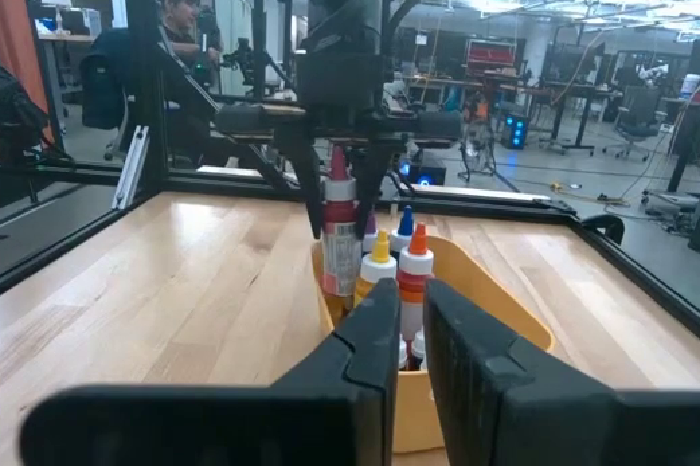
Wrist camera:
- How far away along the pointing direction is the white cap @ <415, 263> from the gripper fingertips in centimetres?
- 20.3cm.
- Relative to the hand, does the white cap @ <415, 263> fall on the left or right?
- Right.
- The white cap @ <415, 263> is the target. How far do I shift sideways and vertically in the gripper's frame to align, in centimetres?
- Right: 2.6cm / down: 7.8cm.
